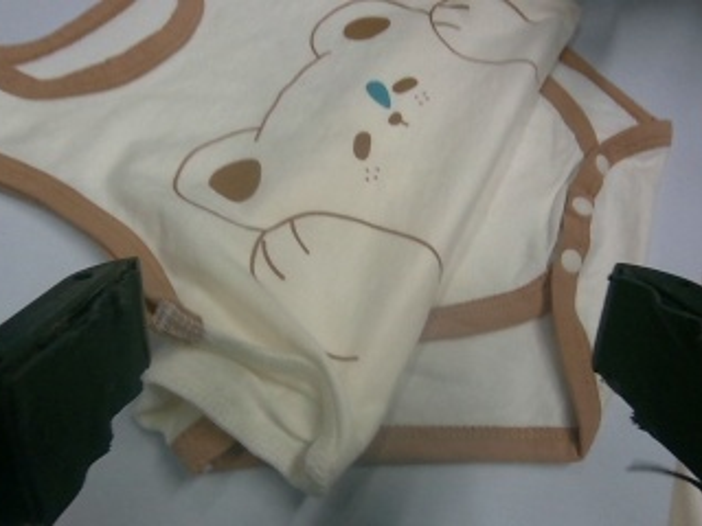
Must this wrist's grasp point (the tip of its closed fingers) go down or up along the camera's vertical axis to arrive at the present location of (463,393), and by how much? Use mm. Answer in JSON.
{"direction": "down", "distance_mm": 35}

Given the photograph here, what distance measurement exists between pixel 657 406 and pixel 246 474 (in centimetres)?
10.7

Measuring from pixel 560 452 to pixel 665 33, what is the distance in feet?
0.809

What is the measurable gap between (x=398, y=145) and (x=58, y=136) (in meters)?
0.138

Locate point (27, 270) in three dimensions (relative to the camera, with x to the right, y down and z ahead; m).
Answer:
(-0.112, 0.003, 0.158)

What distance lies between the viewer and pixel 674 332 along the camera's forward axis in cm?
7.0

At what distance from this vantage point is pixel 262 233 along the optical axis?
0.174 m

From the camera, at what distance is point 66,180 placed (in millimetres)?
177

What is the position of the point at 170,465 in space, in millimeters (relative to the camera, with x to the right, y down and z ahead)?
(-53, 59, 136)

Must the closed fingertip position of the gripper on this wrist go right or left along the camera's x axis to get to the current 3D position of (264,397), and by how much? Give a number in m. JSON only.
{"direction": "left", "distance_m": 0.030}

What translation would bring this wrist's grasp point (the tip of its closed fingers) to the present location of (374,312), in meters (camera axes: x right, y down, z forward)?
(0.004, 0.009, 0.049)

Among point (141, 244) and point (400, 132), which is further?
point (400, 132)

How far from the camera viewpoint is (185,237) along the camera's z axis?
0.551 ft

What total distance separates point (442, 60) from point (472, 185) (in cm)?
7.4

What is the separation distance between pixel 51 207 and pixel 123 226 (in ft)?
0.094

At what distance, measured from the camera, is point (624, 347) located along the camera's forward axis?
0.079 m

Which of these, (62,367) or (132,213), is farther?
(132,213)

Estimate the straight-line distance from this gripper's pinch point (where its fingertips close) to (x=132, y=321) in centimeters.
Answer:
5.3

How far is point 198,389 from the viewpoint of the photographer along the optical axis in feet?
0.443

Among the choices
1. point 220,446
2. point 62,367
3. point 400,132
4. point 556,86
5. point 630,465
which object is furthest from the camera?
point 556,86

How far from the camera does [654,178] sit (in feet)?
0.703

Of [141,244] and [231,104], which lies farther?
[231,104]

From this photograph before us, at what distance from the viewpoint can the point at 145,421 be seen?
0.136 meters

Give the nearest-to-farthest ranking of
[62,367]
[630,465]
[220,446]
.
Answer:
[62,367] → [220,446] → [630,465]

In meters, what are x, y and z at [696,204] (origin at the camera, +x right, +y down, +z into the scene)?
(0.149, -0.025, 0.212)

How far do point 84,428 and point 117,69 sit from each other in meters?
0.191

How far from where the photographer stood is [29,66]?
0.204 metres
